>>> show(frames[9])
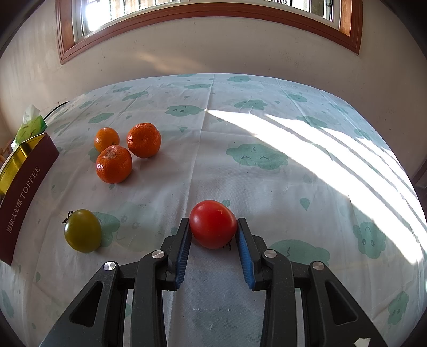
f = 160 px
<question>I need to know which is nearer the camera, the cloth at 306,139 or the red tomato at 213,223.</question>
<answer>red tomato</answer>
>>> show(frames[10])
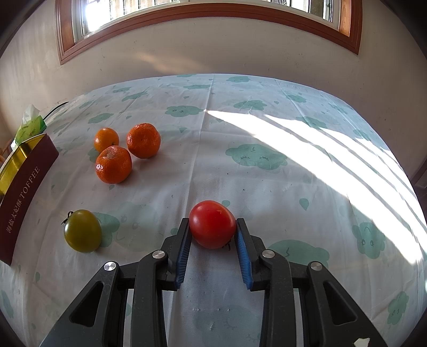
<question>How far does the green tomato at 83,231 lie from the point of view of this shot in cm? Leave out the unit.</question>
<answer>9</answer>
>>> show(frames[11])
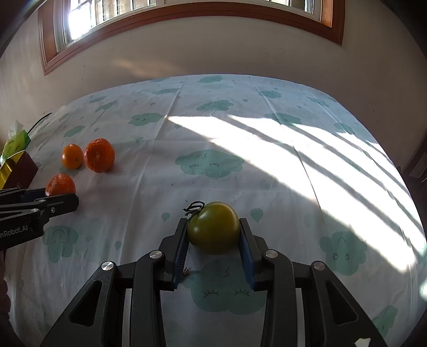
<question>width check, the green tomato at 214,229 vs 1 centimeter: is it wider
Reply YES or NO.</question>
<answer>YES.</answer>
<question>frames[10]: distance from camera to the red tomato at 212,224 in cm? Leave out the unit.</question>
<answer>10</answer>
